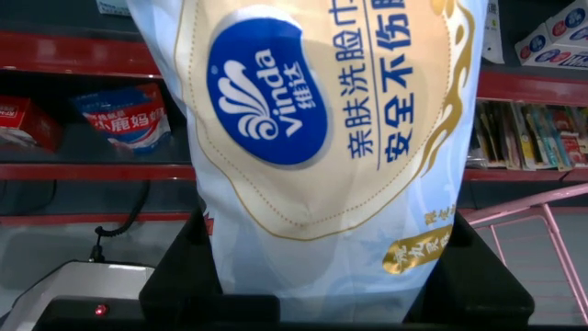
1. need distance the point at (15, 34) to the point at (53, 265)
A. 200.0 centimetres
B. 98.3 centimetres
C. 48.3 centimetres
B
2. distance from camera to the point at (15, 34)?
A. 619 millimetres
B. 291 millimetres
B
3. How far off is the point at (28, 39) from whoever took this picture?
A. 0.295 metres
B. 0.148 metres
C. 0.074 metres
A
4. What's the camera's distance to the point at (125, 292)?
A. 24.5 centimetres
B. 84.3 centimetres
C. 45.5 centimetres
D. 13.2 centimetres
B
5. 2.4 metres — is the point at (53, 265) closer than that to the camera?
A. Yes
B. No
A
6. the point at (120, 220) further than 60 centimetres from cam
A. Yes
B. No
A
